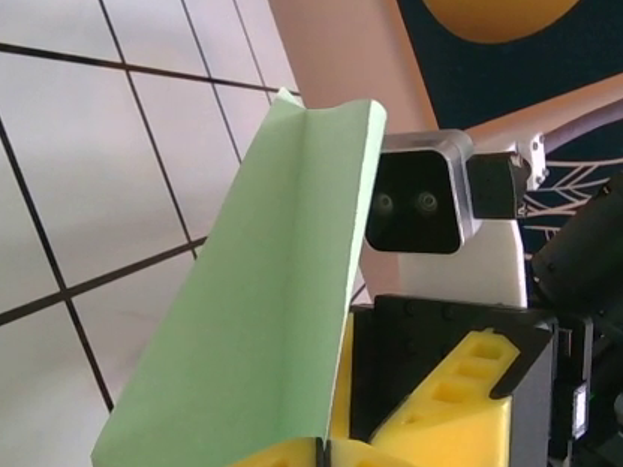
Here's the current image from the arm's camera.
How far is pixel (84, 400) to pixel (494, 48)?
1. 306 mm 2. 172 mm 3. 970 mm 4. 544 mm
=> 4
Please tell me whether pixel (65, 38) or pixel (84, 400) is farther from the camera.
1. pixel (84, 400) 2. pixel (65, 38)
=> 2
Camera-to-pixel (44, 319) range?
1. 475 mm 2. 318 mm 3. 213 mm
=> 3
Along the viewing direction, how far away is pixel (494, 48)?
1. 1251 mm 2. 615 mm 3. 1785 mm 4. 877 mm
=> 2
